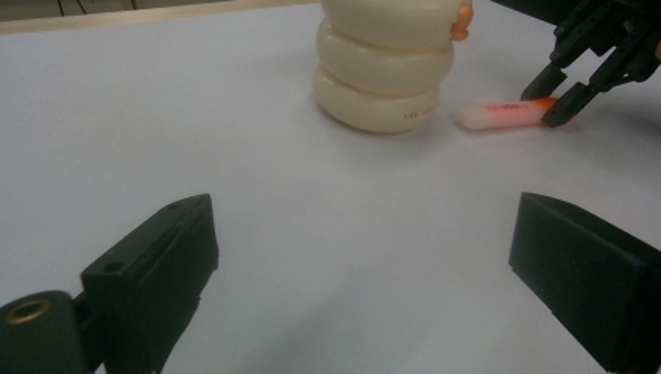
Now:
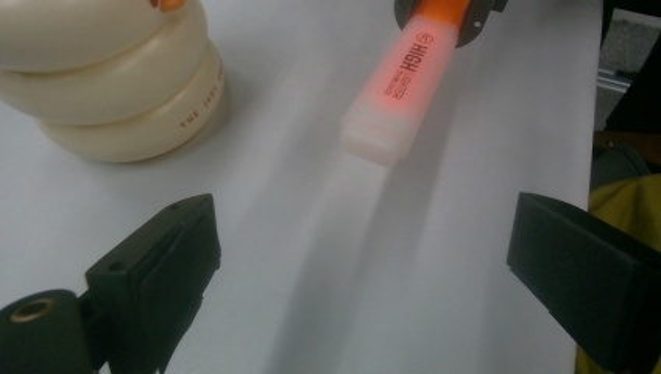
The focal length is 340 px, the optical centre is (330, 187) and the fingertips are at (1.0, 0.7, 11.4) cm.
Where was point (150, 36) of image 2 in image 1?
[424, 51]
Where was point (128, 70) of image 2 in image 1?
[395, 63]
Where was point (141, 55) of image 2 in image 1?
[407, 59]
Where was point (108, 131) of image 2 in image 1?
[360, 96]
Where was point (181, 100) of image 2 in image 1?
[414, 100]
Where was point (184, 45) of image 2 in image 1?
[433, 71]
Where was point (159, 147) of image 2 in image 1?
[381, 124]
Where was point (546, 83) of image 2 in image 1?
out of view
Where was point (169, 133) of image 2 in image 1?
[394, 117]
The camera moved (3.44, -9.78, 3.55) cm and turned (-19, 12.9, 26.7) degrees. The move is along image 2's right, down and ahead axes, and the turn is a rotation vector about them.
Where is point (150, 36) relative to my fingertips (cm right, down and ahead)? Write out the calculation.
Same point in image 1: (424, 51)
Lens distortion: small
With the camera's turn undone = (424, 51) rotated by (19, -12.9, -26.7) degrees = (244, -117)
Parallax in y = -117 − 36 = -153 px
Pixels from centre = -117 − 187 = -304 px
Depth = (focal length × move down − pixels from centre × move ahead) / parallax = (340 × (-9.78) − (-304) × 3.55) / (-153) = (-3325.2 − (-1079.2)) / (-153) = -2246 / (-153) = 14.7 cm
Right of the camera = (x − centre x) × depth / focal length = (150 − 330) × 14.7 / 340 = -7.8 cm
Down from the camera = (y − centre y) × depth / focal length = (36 − 187) × 14.7 / 340 = -6.5 cm
From the fingertips = (right, down, depth) − fingertips = (-7.8, -6.5, 14.7) − (1.0, 0.7, 11.4) = (-8.8, -7.2, 3.3) cm
Between the fingers? no
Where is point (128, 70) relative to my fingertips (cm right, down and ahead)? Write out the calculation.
Same point in image 1: (395, 63)
Lens distortion: small
With the camera's turn undone = (395, 63) rotated by (19, -12.9, -26.7) degrees = (219, -87)
Parallax in y = -87 − 70 = -157 px
Pixels from centre = -87 − 187 = -274 px
Depth = (focal length × move down − pixels from centre × move ahead) / parallax = (340 × (-9.78) − (-274) × 3.55) / (-157) = (-3325.2 − (-972.7)) / (-157) = -2352.5 / (-157) = 15.0 cm
Right of the camera = (x − centre x) × depth / focal length = (128 − 330) × 15.0 / 340 = -8.9 cm
Down from the camera = (y − centre y) × depth / focal length = (70 − 187) × 15.0 / 340 = -5.2 cm
From the fingertips = (right, down, depth) − fingertips = (-8.9, -5.2, 15.0) − (1.0, 0.7, 11.4) = (-9.9, -5.9, 3.6) cm
Between the fingers? no
